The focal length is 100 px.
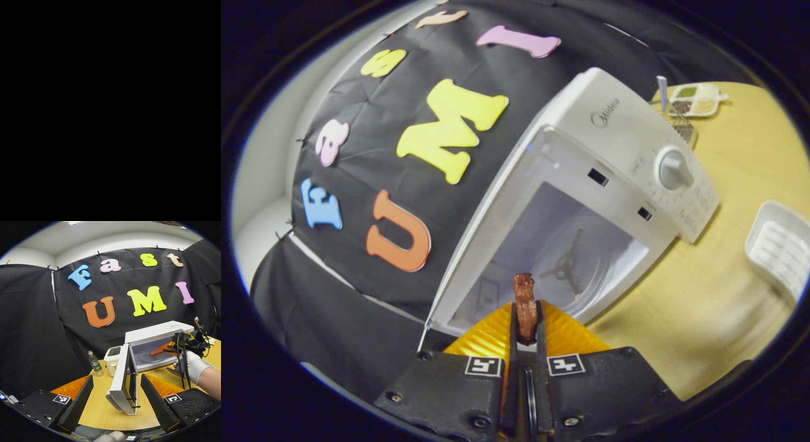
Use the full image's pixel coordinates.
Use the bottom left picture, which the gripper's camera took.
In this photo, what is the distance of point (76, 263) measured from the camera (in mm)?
806

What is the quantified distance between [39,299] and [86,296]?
1.550 ft

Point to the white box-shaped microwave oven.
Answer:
[158,333]

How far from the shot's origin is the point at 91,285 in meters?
0.856

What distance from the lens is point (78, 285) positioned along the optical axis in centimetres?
85.9

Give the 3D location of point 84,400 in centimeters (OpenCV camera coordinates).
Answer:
(-3.4, 9.4, 8.7)

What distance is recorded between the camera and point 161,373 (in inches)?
17.48

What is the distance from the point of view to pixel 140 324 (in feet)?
2.862

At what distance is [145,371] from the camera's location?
506 millimetres

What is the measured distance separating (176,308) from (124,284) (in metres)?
0.588

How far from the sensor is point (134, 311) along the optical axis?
0.862 meters

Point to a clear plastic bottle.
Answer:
[95,363]

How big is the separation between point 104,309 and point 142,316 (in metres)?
0.353

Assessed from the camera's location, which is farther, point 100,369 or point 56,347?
point 56,347

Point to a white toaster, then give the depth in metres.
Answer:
(112, 359), 0.526 metres

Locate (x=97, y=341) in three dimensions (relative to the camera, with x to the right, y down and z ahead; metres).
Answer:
(-0.121, 0.110, 0.914)

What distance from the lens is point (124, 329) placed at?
0.888m

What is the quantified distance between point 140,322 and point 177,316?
1.304ft

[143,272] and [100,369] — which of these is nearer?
[100,369]

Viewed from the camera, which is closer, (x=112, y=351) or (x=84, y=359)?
(x=112, y=351)

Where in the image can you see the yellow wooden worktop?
(107, 411)
